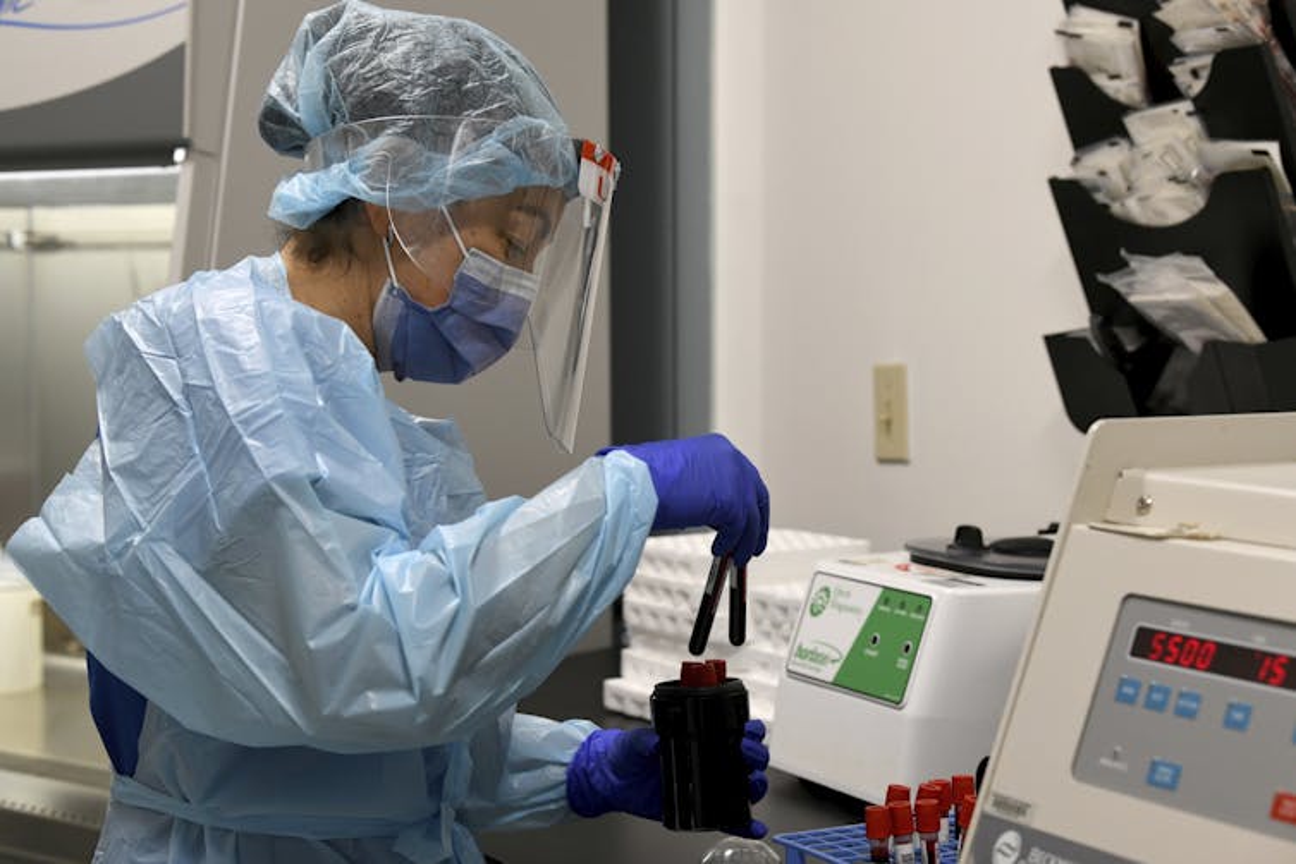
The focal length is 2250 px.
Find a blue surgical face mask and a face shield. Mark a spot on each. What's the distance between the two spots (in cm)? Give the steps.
Blue surgical face mask: at (454, 320), depth: about 161.7 cm
Face shield: at (495, 227), depth: about 161.8 cm
Gap across the image: about 7.3 cm
Depth gap = 161.8 - 161.7 = 0.1 cm
Distance = sqrt(gap across the image^2 + depth gap^2) = sqrt(7.3^2 + 0.1^2) = 7.3 cm
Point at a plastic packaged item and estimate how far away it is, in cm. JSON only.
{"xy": [1185, 299], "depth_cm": 178.4}
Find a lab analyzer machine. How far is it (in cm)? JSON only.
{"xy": [904, 663], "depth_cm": 167.1}
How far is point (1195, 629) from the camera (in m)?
1.24
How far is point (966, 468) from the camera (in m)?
2.25
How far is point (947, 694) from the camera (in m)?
1.66
